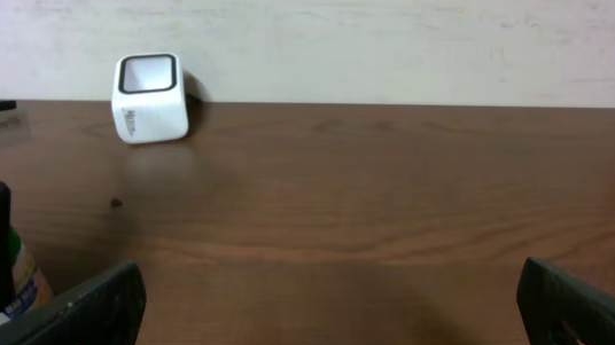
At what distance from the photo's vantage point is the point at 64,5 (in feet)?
1.78

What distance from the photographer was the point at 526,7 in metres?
0.51

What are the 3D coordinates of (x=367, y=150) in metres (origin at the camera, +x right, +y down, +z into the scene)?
(0.078, -0.028, 0.478)

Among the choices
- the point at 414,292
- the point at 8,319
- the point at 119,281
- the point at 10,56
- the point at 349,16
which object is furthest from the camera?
the point at 10,56

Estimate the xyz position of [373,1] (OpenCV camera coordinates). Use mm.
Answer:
(94, -243, 515)

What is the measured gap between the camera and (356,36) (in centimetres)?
54.2

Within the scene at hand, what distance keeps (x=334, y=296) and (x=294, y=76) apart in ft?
1.26

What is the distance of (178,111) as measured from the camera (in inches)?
18.88

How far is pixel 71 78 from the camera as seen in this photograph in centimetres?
60.5

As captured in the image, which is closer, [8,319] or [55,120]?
[8,319]

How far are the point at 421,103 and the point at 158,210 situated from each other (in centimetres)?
42.6

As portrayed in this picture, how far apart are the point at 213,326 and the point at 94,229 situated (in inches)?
6.73

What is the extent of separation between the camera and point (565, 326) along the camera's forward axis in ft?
0.25

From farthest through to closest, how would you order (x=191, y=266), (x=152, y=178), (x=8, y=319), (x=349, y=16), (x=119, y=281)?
(x=349, y=16) > (x=152, y=178) > (x=191, y=266) > (x=8, y=319) > (x=119, y=281)

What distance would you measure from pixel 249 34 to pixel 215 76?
8.9cm

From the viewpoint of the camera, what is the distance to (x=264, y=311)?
0.923 feet

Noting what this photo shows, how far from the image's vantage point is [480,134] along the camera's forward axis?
20.10 inches

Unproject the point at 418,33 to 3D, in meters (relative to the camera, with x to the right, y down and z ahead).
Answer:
(0.164, -0.206, 0.535)

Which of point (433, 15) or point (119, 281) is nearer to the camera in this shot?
point (119, 281)

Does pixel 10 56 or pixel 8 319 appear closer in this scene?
pixel 8 319

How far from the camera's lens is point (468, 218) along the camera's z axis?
0.36 m

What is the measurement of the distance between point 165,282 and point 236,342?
0.08 meters

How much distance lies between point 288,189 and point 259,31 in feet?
0.89
